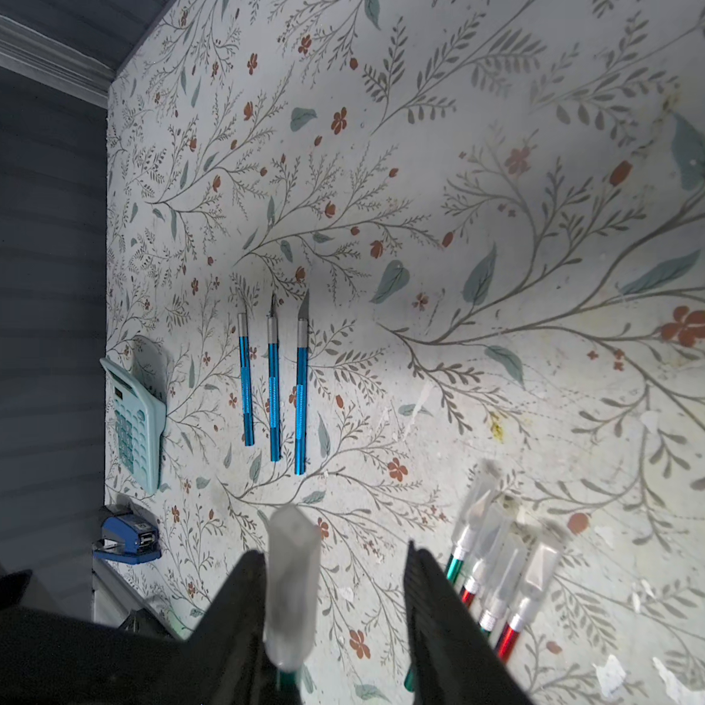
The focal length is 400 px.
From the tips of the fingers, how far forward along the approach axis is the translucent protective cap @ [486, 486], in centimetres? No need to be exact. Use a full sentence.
The gripper's remaining advance to be level with the translucent protective cap @ [486, 486] is 10 centimetres.
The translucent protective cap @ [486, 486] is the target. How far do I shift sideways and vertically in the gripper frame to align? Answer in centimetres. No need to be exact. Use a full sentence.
In the gripper's own frame, pointing the fingers straight at the translucent protective cap @ [486, 486] calls for a shift of 8 centimetres to the right and 7 centimetres down.
